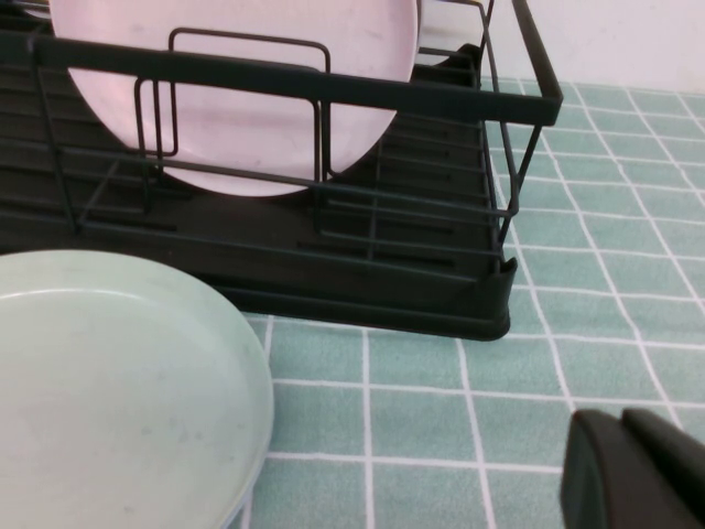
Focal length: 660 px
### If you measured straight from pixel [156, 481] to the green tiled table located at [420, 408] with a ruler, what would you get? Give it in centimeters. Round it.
12

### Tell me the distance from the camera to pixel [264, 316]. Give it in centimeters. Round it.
35

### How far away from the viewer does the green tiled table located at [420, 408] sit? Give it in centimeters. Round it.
32

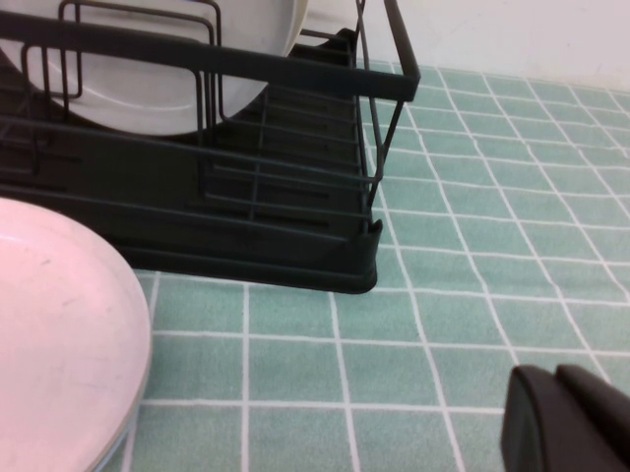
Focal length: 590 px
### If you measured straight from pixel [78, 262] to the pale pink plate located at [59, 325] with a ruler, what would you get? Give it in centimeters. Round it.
4

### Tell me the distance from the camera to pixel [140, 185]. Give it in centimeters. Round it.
36

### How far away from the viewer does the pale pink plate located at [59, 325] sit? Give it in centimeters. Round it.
29

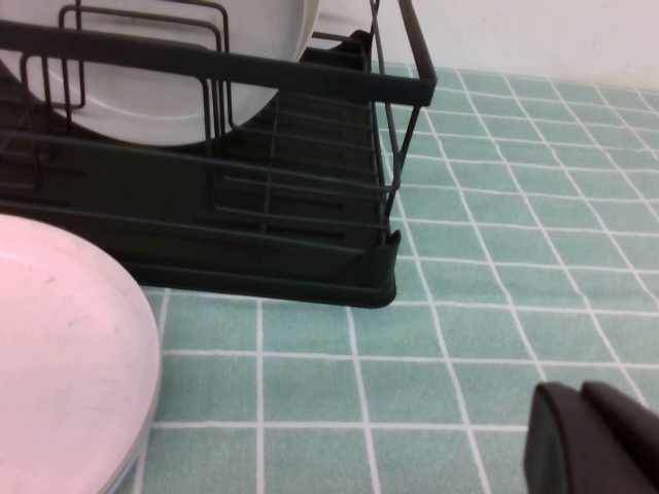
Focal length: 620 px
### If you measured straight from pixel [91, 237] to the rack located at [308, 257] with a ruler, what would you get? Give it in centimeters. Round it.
12

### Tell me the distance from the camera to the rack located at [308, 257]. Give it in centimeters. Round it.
35

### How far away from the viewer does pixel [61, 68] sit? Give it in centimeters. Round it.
37

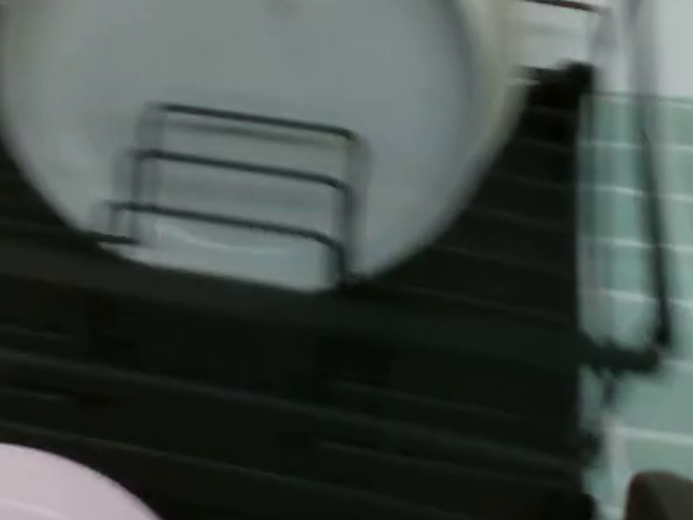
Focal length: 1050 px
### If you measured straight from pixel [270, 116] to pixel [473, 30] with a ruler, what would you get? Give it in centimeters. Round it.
8

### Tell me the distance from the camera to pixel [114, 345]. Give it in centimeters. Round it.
43

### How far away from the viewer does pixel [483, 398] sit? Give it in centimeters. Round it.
43

